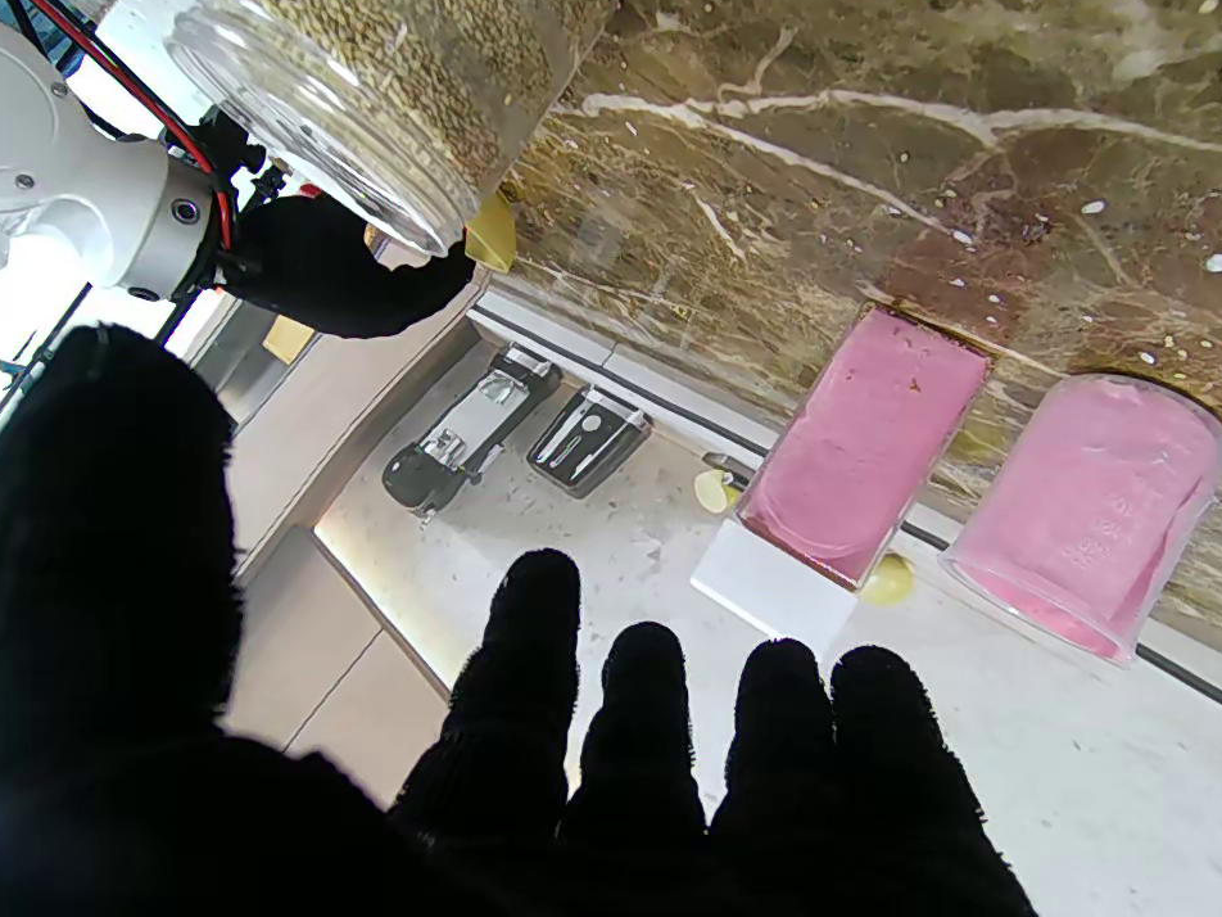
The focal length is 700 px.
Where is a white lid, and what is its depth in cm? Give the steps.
Pixel: (773, 583)
Endpoints: (707, 551), (839, 631)
Size in pixels = sqrt((839 - 707)**2 + (631 - 551)**2) = 154 px
True size ~ 5.6 cm
Distance from the camera = focal length * true size / size in pixels = 700 * 5.6 / 154 = 25.5 cm
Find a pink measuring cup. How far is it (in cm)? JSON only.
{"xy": [1089, 506], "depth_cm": 21.4}
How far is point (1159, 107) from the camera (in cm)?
13.7
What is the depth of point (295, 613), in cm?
72.9
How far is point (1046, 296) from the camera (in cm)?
21.2
